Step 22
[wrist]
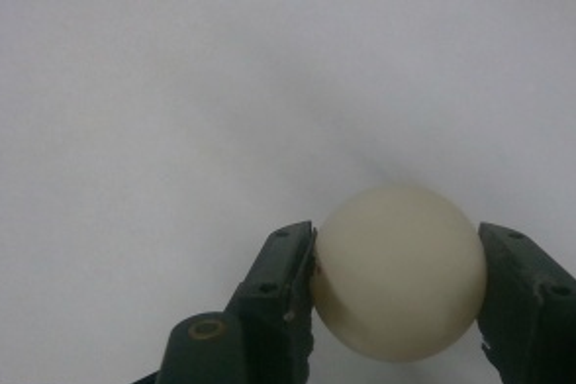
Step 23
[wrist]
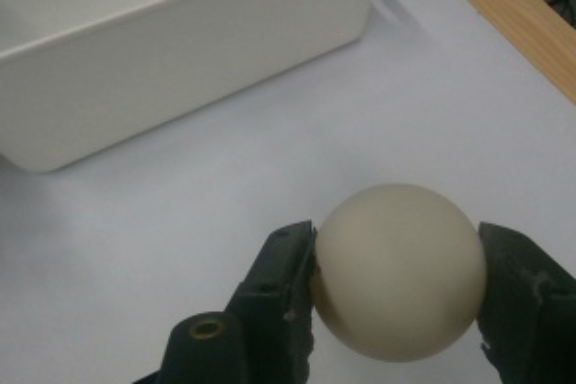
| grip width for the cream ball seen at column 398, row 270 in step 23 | 3.6 cm |
